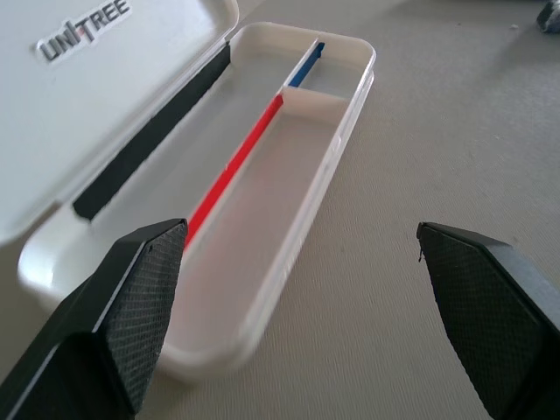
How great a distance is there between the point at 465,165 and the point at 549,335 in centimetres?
15.5

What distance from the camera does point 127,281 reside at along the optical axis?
0.211 ft

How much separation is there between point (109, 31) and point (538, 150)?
24.4 cm

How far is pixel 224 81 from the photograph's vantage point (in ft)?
0.742

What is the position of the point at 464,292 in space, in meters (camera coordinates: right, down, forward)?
(0.041, 0.018, 0.077)

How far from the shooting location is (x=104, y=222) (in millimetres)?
164

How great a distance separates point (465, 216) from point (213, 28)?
0.648ft

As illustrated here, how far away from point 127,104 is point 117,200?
54 mm

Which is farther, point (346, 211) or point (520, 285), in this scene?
point (346, 211)

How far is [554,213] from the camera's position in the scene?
0.557ft

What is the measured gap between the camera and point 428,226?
9.8 cm

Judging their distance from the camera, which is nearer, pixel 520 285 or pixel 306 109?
pixel 520 285

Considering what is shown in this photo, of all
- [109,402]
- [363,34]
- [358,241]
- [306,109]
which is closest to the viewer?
[109,402]

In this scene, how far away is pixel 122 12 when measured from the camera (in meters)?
0.181

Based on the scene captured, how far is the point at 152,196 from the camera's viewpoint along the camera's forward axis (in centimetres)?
17.2

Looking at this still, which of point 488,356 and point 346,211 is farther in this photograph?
point 346,211

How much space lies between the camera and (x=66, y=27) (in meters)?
0.157

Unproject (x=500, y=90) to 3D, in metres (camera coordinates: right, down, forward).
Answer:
(0.149, -0.081, 0.229)

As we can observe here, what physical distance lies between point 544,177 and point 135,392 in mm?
215

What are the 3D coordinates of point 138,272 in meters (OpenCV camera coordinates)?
(-0.028, 0.012, 0.068)

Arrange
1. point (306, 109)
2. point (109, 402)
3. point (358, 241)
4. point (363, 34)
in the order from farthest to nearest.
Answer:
1. point (363, 34)
2. point (306, 109)
3. point (358, 241)
4. point (109, 402)

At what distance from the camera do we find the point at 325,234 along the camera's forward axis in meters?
0.164

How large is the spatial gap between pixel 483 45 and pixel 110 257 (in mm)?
303
